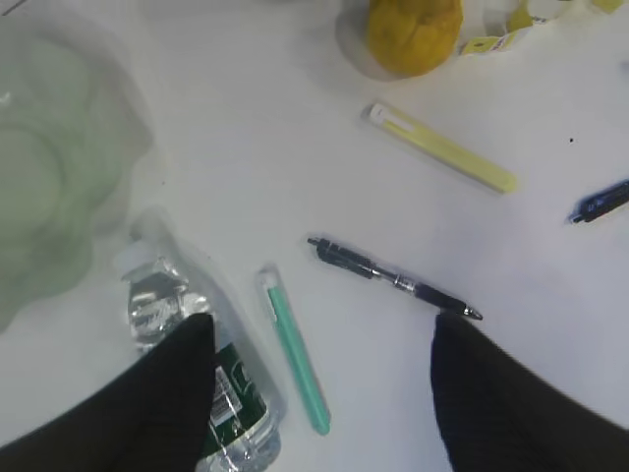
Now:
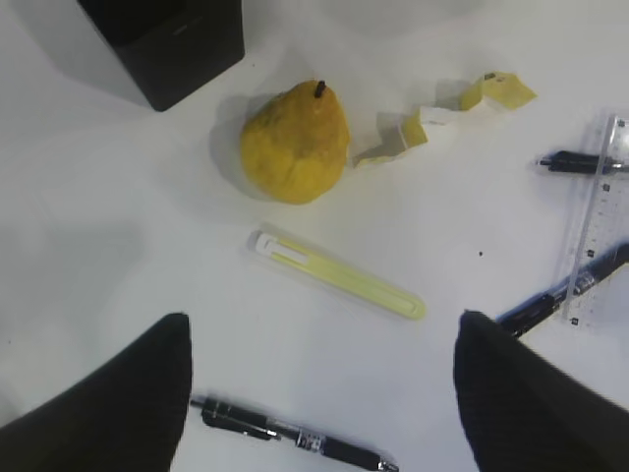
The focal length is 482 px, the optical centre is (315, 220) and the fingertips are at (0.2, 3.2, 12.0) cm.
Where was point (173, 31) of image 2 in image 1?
out of view
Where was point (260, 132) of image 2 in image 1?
[387, 4]
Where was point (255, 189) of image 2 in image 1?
[374, 64]
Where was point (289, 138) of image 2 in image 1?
[413, 4]
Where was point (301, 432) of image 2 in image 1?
[398, 275]
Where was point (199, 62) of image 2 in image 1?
out of view
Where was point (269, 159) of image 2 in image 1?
[394, 24]
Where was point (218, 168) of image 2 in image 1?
[342, 51]
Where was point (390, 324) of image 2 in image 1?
[483, 194]
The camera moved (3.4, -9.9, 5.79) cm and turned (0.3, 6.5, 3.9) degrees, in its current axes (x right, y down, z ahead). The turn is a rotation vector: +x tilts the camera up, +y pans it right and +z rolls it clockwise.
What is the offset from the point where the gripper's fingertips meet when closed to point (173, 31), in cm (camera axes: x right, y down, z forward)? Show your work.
In image 1: out of view, so can't triangulate
Estimated depth ≈ 24.8 cm
Right of the camera ≈ -7.2 cm
Down from the camera ≈ -9.6 cm
From the fingertips = (right, down, depth) − fingertips = (-7.2, -9.6, 24.8) − (0.2, 3.2, 12.0) = (-7.4, -12.8, 12.8) cm
Between the fingers? no
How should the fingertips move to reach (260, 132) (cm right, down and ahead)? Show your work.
In image 1: (387, 4)
Lens distortion: small
With the camera's turn undone = (387, 4) rotated by (-0.3, -6.5, -3.9) degrees = (317, 6)
Disparity in y = 6 − 132 = -126 px
Pixels from centre = 6 − 220 = -214 px
Depth = (focal length × move down − pixels from centre × move ahead) / disparity = (482 × (-9.9) − (-214) × 5.79) / (-126) = (-4771.8 − (-1239.06)) / (-126) = -3532.74 / (-126) = 28.0 cm
Right of the camera = (x − centre x) × depth / focal length = (260 − 315) × 28.0 / 482 = -3.2 cm
Down from the camera = (y − centre y) × depth / focal length = (132 − 220) × 28.0 / 482 = -5.1 cm
From the fingertips = (right, down, depth) − fingertips = (-3.2, -5.1, 28.0) − (0.2, 3.2, 12.0) = (-3.4, -8.3, 16.0) cm
Between the fingers? no
